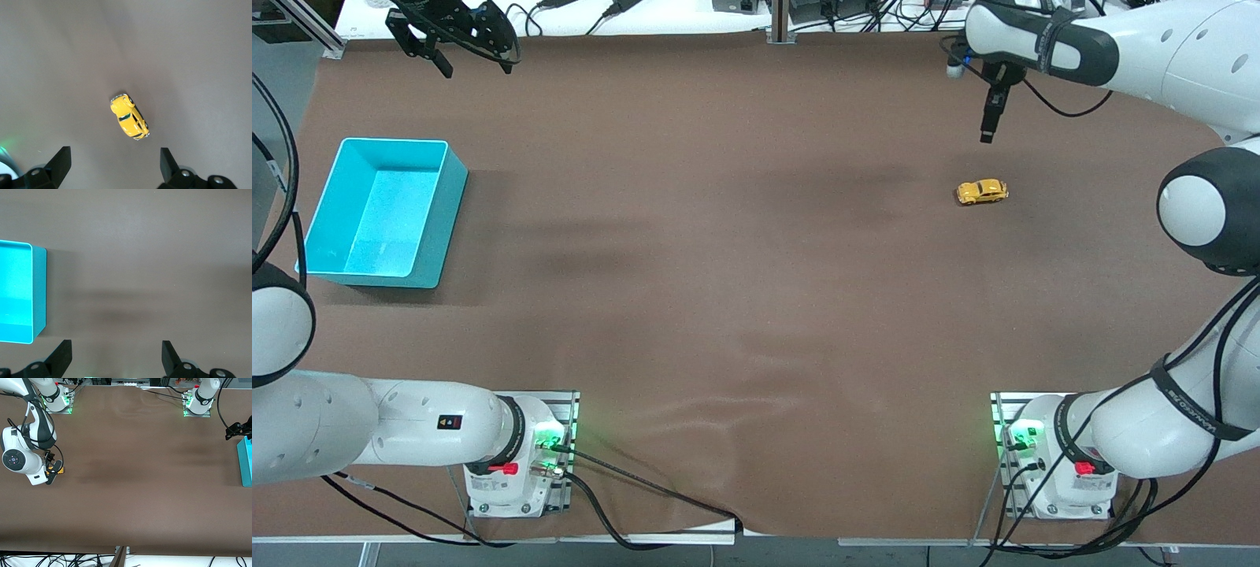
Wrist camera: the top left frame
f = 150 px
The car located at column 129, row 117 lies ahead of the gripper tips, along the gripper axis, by 14 cm.
